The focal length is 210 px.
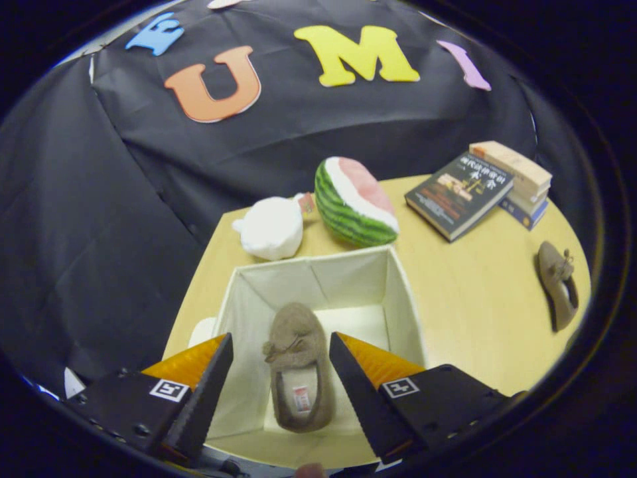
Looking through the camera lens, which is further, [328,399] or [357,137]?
[357,137]

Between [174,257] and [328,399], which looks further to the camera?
[174,257]

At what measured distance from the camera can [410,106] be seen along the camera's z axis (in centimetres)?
52.5

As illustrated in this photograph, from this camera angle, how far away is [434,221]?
1.389 feet

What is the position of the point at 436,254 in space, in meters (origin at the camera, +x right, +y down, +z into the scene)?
(0.251, 0.035, 0.399)

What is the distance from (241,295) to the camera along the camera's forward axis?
0.830 feet

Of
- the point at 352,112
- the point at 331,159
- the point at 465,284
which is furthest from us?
the point at 352,112

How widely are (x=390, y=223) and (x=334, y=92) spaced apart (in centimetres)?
50.9

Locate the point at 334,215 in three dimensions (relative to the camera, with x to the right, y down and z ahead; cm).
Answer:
(3.1, -5.2, 41.5)

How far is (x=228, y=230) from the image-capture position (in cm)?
67.7

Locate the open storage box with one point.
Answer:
(406,299)

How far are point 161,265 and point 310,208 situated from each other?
2.217 ft

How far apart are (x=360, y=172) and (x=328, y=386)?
45.8 cm

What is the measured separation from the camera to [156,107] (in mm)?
451

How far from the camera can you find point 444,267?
0.368 m

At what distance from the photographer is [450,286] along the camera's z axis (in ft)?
1.083

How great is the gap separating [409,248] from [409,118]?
20.11 inches

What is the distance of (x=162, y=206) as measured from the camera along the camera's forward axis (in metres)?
0.698
